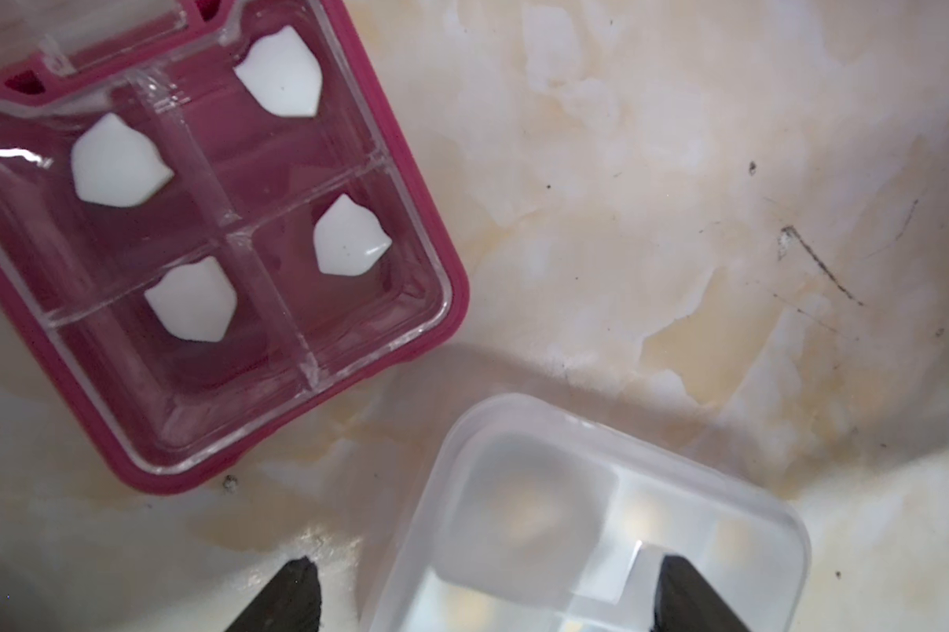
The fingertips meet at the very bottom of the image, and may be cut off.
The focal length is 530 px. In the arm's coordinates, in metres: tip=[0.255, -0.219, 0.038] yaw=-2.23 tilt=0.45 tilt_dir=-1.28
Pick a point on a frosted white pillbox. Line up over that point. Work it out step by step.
Frosted white pillbox: at (578, 576)
Where the gripper would land: (466, 570)
Error right in the picture ~ 0.024 m
Error up in the picture ~ -0.004 m
Picture right, in the arm's axes = (cos(yaw), sin(yaw)) = (cos(-2.23), sin(-2.23)) = (-0.612, -0.790)
Picture up, in the arm's axes = (-sin(yaw), cos(yaw)) = (0.790, -0.612)
Move = error right * picture right + error up * picture up = 0.024 * (-0.612, -0.790) + (-0.004) * (0.790, -0.612) = (-0.018, -0.017) m
Goal = tip + move = (0.255, -0.219) + (-0.018, -0.017) = (0.237, -0.236) m
Distance to move = sqrt((-0.018)**2 + (-0.017)**2) = 0.025 m
Lined up before the move (within 0.02 m)? 0.025 >= 0.02, so no
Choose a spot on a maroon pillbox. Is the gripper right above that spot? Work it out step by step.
Maroon pillbox: at (193, 226)
Where the gripper would land: (466, 570)
Error right in the picture ~ -0.047 m
Error up in the picture ~ 0.062 m
Picture right, in the arm's axes = (cos(yaw), sin(yaw)) = (cos(-2.23), sin(-2.23)) = (-0.612, -0.790)
Picture up, in the arm's axes = (-sin(yaw), cos(yaw)) = (0.790, -0.612)
Move = error right * picture right + error up * picture up = -0.047 * (-0.612, -0.790) + 0.062 * (0.790, -0.612) = (0.078, -0.001) m
Goal = tip + move = (0.255, -0.219) + (0.078, -0.001) = (0.333, -0.220) m
Distance to move = sqrt(0.078**2 + (-0.001)**2) = 0.078 m
Lined up (within 0.02 m)? 0.078 >= 0.02, so no
